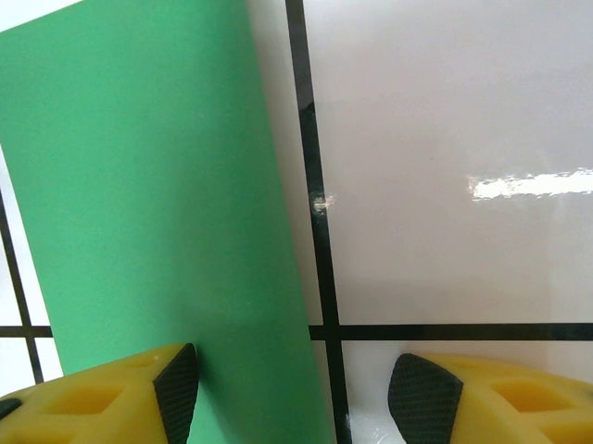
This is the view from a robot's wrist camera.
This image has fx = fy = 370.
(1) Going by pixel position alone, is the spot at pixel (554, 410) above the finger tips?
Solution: no
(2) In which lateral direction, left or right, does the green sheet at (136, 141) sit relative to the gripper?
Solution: left
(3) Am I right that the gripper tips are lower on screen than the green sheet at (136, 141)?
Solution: yes
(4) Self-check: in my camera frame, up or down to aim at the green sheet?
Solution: up
